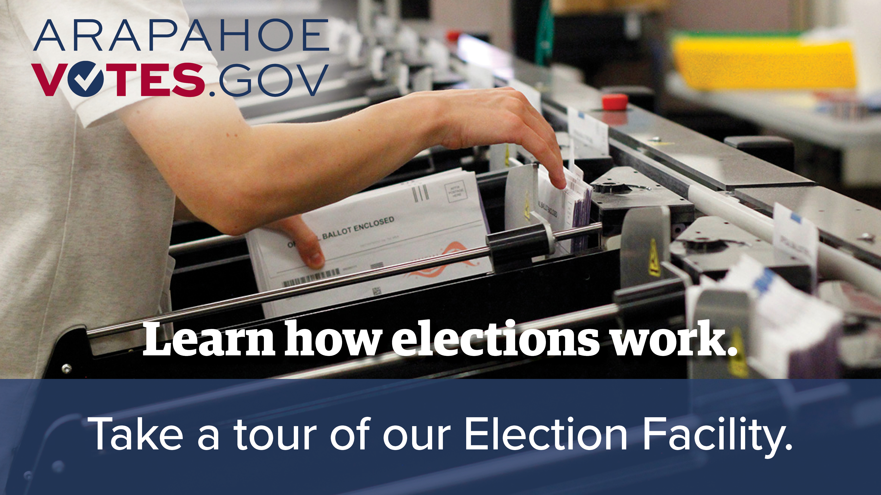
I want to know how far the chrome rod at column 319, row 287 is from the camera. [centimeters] Maybe 106.9 centimeters.
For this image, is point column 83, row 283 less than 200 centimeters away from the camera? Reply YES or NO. YES
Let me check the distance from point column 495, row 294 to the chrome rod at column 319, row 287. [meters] Roughly 0.161 meters in a straight line.
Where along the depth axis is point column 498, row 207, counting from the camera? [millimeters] I'd say 1329 millimeters.
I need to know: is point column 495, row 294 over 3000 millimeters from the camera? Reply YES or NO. NO
